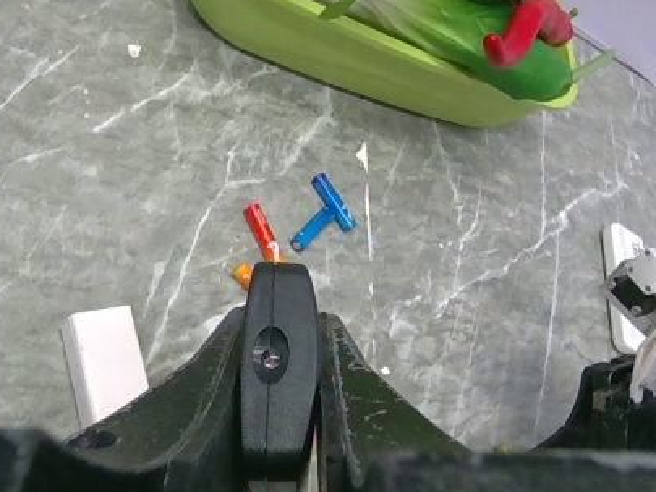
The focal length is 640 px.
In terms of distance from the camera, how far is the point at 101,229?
13.31 inches

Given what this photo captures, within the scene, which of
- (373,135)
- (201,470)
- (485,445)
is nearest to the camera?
(201,470)

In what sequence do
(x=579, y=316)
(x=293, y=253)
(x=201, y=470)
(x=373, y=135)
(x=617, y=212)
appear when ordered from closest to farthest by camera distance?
(x=201, y=470), (x=293, y=253), (x=373, y=135), (x=579, y=316), (x=617, y=212)

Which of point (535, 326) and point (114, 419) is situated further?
point (535, 326)

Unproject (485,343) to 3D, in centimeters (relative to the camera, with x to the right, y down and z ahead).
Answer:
(11.6, 7.3, 47.2)

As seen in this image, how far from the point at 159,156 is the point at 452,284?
0.765 feet

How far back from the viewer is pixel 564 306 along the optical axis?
0.546 m

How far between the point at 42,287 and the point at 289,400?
248 millimetres

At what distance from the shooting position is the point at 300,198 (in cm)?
42.5

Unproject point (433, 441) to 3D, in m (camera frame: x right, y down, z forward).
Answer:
(0.013, 0.025, 0.079)

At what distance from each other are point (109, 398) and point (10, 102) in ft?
0.560

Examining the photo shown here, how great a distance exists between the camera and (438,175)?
0.516m

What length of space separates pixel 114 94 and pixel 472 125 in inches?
11.96

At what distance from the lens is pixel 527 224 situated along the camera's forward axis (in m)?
0.559

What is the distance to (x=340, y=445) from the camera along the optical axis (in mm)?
75

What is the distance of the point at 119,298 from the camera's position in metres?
0.330

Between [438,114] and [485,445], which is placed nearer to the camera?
[485,445]

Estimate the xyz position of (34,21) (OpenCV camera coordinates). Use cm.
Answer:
(-17.0, -13.0, 36.2)

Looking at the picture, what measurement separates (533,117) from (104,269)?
46.4 centimetres

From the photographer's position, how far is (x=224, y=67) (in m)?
0.430

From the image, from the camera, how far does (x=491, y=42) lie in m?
0.336

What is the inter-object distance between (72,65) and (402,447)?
35.4 cm

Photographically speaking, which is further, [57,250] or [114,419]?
[57,250]
